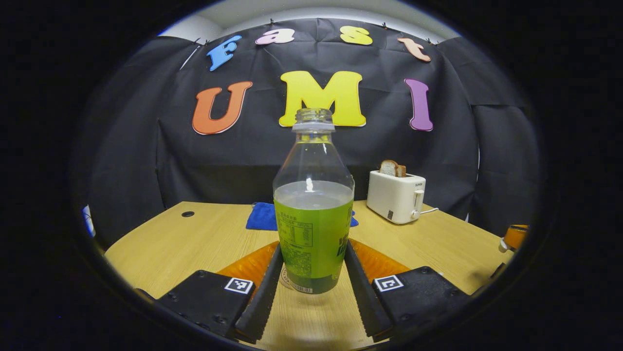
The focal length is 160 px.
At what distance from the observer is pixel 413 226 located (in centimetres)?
36.7

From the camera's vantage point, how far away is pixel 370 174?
0.528m

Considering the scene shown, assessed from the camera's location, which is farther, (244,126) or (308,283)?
(244,126)

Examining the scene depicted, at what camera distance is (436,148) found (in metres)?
0.543

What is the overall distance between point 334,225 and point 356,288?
0.056 metres

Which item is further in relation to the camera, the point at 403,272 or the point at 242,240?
the point at 242,240

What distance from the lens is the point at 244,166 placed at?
53.1 centimetres

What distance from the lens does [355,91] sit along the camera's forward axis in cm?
50.6

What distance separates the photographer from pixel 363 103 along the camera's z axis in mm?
517

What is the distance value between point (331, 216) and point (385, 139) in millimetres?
573

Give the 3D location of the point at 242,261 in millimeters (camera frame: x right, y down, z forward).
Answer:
(-53, 74, 94)

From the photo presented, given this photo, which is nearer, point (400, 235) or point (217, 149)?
point (400, 235)

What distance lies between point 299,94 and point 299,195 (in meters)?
0.553

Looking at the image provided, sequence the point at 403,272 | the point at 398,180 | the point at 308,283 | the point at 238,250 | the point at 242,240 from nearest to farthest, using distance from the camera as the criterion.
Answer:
the point at 403,272, the point at 308,283, the point at 238,250, the point at 242,240, the point at 398,180

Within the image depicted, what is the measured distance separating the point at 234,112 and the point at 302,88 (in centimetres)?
28.2

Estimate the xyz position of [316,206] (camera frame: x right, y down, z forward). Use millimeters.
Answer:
(3, 19, 87)

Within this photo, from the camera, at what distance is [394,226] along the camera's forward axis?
389 mm

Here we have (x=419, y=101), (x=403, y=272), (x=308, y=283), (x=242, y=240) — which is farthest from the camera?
(x=419, y=101)

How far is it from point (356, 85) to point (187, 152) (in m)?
0.778

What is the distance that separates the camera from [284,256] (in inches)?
4.29

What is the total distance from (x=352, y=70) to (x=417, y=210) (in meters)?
0.656

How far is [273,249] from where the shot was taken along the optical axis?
0.398ft

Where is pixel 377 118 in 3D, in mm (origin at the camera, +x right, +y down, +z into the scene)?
(266, -266, 530)
